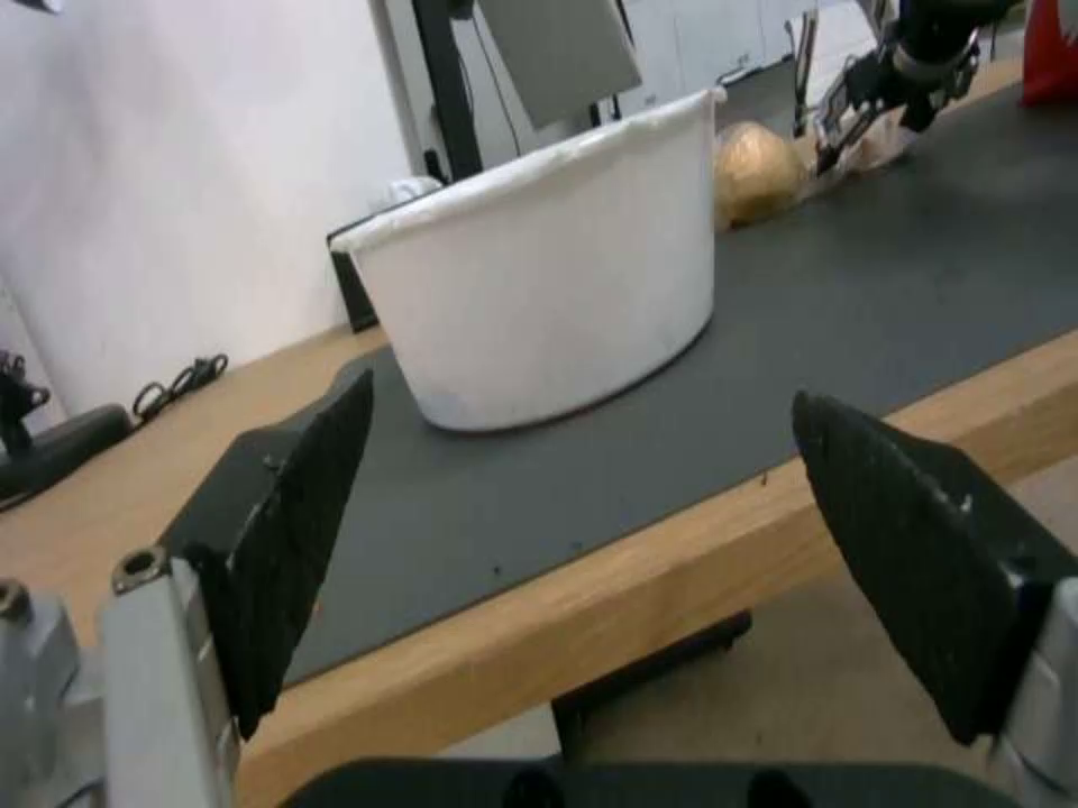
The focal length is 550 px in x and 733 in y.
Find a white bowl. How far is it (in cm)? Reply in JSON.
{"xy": [537, 284], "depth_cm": 23.7}
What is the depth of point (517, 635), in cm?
16.9
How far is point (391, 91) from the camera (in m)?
0.744
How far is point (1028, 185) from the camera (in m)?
0.326
